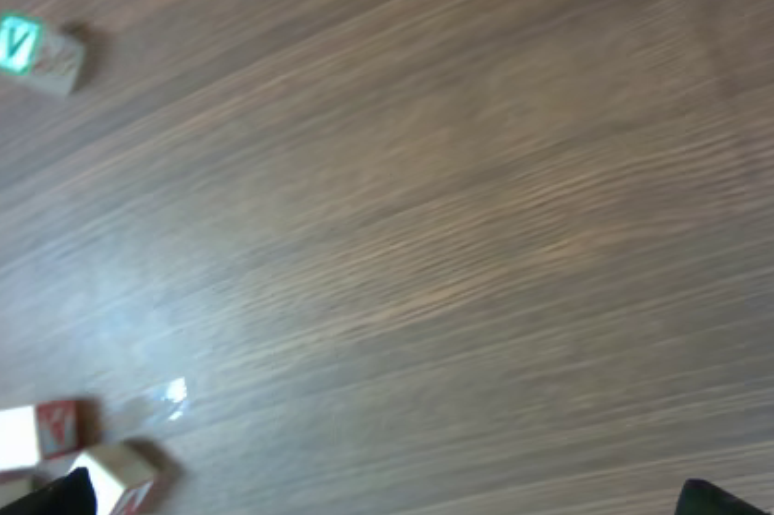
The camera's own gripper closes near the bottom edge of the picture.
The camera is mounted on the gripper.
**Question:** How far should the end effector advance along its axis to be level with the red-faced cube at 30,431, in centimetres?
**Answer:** In the gripper's forward direction, the gap from the tips to the red-faced cube at 30,431 measures 16.9 centimetres.

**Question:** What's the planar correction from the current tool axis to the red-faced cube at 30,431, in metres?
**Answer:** The in-plane displacement from the gripper axis to the red-faced cube at 30,431 amounts to 0.179 metres left and 0.118 metres down.

